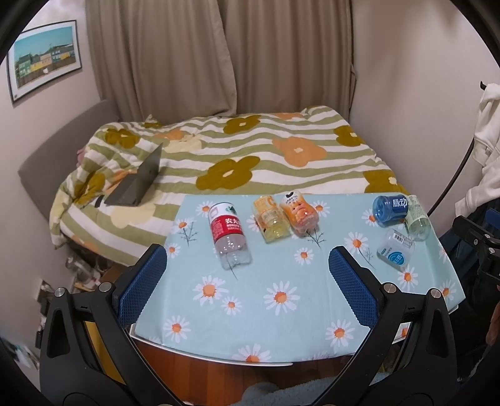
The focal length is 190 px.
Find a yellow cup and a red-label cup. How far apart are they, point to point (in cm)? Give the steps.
Yellow cup: at (270, 220), depth ≈ 37.7 cm
Red-label cup: at (230, 239), depth ≈ 34.7 cm
Offset in the image plane ≈ 8.4 cm
Depth offset = 37.7 - 34.7 = 3.0 cm
Distance = sqrt(offset in the image plane^2 + depth offset^2) = sqrt(8.4^2 + 3.0^2) = 8.9 cm
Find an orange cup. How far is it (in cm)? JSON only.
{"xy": [298, 212], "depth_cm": 38.6}
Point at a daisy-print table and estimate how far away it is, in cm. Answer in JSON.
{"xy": [281, 300], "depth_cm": 30.4}
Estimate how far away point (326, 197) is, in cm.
48.7
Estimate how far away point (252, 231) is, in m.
0.427
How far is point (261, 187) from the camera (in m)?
0.774
